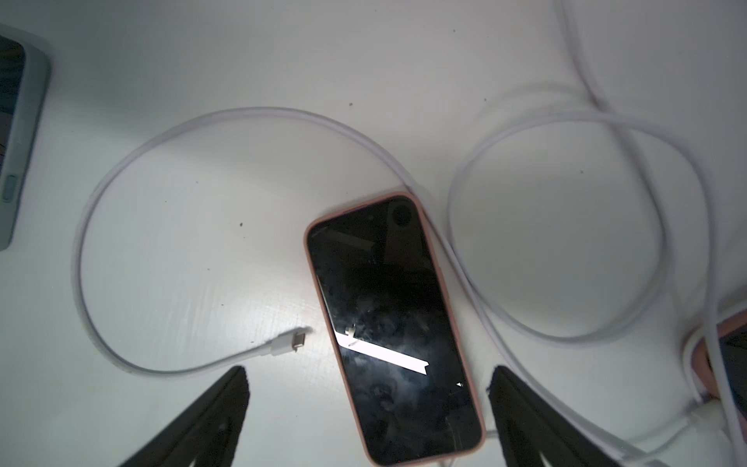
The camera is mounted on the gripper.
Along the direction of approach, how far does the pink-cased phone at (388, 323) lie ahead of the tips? 5.6 cm
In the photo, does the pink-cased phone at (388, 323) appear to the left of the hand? Nope
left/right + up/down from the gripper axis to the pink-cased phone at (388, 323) Right: 1.1 cm / down: 3.0 cm
